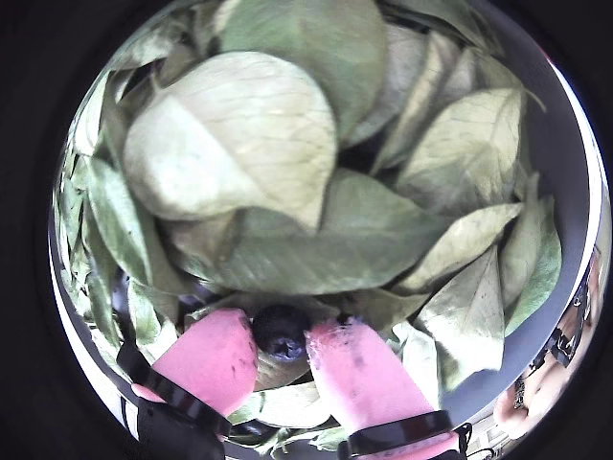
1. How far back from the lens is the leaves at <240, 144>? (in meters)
0.094
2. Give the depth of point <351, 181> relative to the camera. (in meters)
0.101
